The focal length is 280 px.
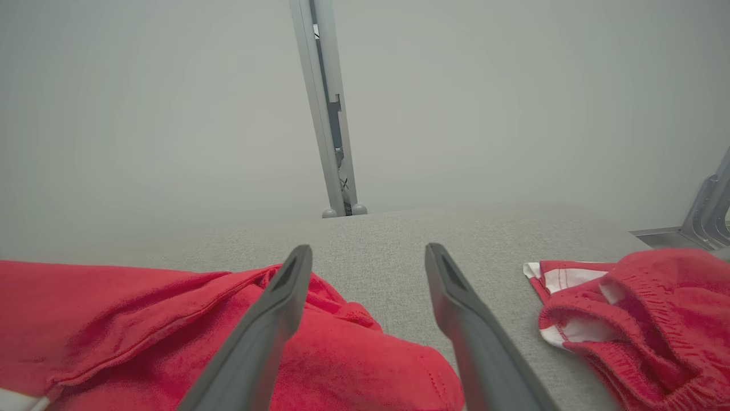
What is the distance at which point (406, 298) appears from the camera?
25.1 centimetres

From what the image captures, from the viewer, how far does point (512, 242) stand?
0.32 meters

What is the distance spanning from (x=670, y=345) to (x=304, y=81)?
2.110 ft

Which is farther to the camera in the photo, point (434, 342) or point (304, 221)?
point (304, 221)

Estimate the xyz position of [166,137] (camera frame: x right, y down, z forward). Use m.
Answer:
(-0.444, -0.204, 0.628)

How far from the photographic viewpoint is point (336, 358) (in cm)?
16.6

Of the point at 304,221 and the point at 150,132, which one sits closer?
the point at 304,221

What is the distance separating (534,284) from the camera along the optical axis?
249 mm

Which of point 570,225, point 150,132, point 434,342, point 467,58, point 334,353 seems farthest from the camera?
point 150,132

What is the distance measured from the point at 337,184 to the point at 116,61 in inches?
20.30

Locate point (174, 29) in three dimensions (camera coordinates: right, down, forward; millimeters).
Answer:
(-365, -383, 527)

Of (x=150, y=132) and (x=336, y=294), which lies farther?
(x=150, y=132)

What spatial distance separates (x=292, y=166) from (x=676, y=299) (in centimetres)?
65.7

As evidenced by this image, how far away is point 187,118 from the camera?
610 millimetres

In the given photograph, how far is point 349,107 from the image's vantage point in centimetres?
61.9

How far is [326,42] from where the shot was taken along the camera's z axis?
0.56 meters

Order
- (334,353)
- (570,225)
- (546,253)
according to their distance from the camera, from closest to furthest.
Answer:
(334,353), (546,253), (570,225)

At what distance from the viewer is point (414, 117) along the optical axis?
2.056ft

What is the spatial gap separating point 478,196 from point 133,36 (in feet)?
2.70

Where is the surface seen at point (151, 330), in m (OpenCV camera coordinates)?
(-0.136, 0.066, 0.178)

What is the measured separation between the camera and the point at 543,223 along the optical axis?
35.1 cm

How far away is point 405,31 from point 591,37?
0.38 meters

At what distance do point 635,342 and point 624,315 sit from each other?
17 mm
